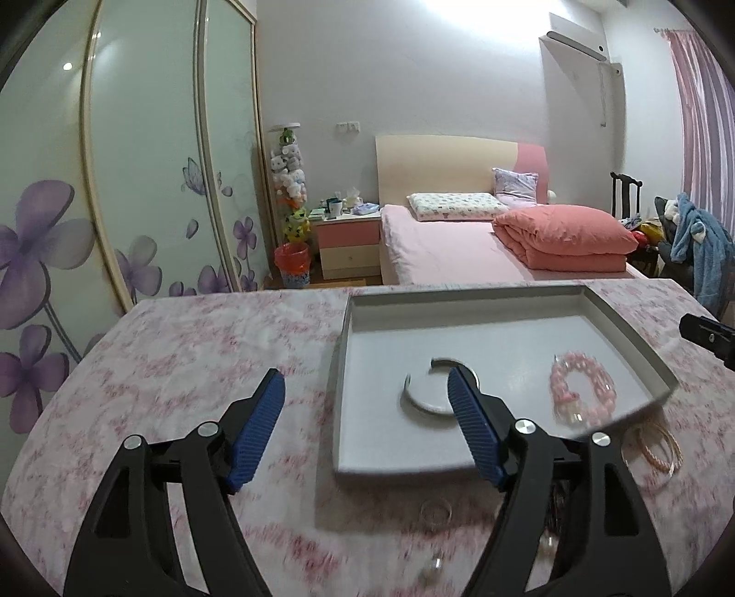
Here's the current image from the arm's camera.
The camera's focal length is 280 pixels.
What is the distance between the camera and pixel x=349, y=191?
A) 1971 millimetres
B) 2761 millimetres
A
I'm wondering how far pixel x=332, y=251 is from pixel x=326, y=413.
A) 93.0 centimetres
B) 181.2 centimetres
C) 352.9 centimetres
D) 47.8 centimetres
B
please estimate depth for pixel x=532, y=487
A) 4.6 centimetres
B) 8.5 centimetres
A
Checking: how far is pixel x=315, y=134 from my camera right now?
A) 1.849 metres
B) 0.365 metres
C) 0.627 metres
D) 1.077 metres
A
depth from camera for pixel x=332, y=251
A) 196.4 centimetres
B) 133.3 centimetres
A
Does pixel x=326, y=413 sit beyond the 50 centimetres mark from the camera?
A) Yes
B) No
B
